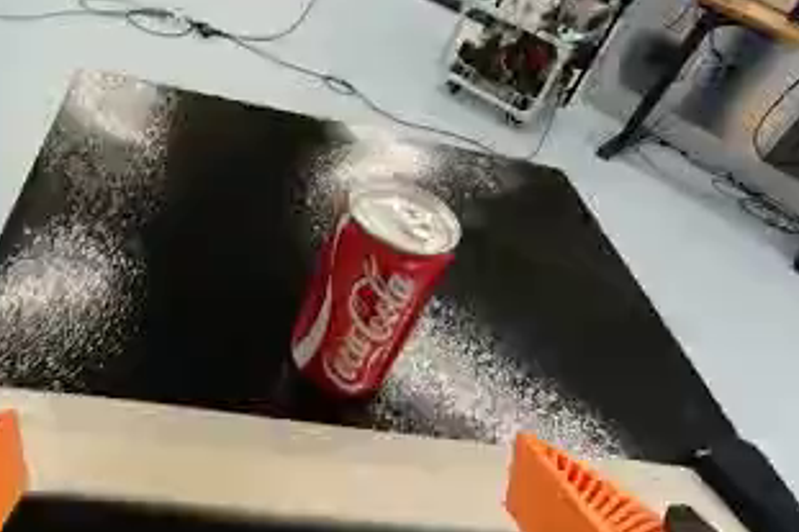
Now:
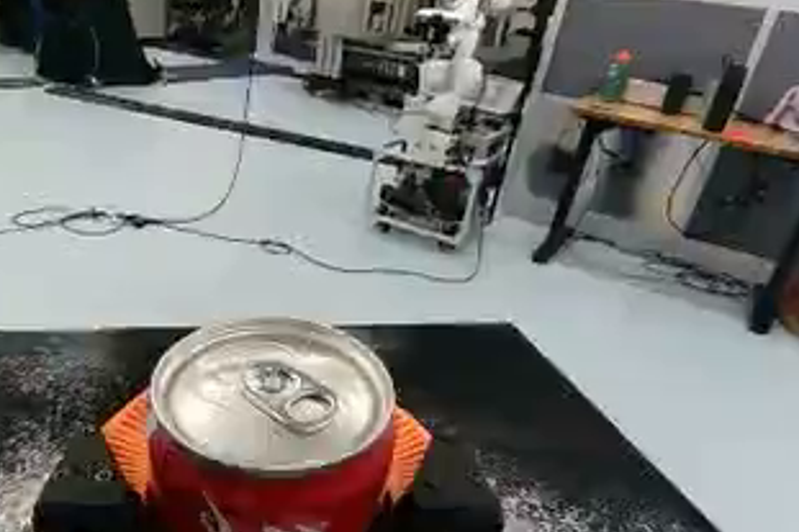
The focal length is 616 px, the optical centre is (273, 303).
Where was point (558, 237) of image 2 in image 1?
[632, 136]
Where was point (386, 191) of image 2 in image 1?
[466, 48]
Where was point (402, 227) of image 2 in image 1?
[472, 91]
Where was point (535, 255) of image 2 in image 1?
[601, 149]
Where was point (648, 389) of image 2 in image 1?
[670, 299]
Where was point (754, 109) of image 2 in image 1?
out of view
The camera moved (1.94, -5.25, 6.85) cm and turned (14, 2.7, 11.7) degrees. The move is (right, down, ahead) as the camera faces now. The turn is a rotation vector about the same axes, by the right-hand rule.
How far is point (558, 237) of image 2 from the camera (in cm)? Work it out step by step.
Match in image 1: (632, 136)
Lens distortion: small
Corrected for the turn = (632, 136) rotated by (-14, -2.7, -11.7) degrees = (555, 231)
Disparity in y = 231 - 237 = -6 px, too small to triangulate
Depth by eye: about 298.9 cm
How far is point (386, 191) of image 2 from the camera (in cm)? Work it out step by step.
Match in image 1: (466, 48)
Lens distortion: small
Corrected for the turn = (466, 48) rotated by (-14, -2.7, -11.7) degrees = (386, 185)
Disparity in y = 185 - 191 = -6 px, too small to triangulate
Depth by eye: about 306.4 cm
